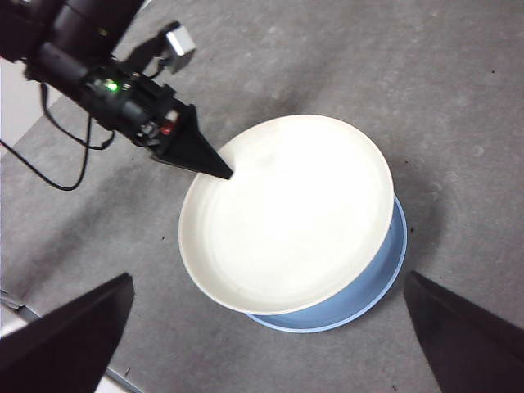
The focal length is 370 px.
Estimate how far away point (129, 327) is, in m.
0.417
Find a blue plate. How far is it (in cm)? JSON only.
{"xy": [385, 271], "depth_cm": 34.1}
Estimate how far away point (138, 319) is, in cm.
41.9
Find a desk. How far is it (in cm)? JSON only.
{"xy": [458, 106], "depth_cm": 43.7}
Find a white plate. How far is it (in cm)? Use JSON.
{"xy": [286, 213], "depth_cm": 35.9}
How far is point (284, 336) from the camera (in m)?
0.356
